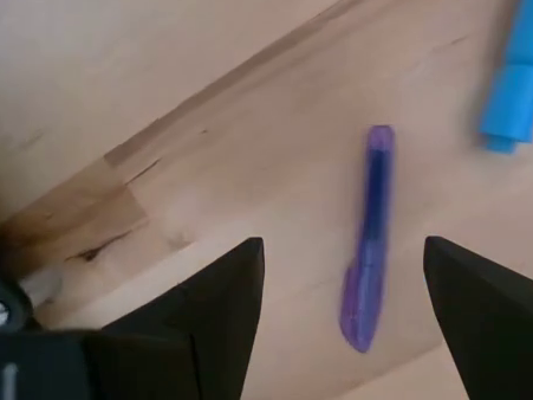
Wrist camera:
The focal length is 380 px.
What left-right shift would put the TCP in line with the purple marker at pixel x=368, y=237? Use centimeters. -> Right by 1.1 centimeters
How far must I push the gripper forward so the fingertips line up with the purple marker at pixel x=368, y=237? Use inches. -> 1.5 inches
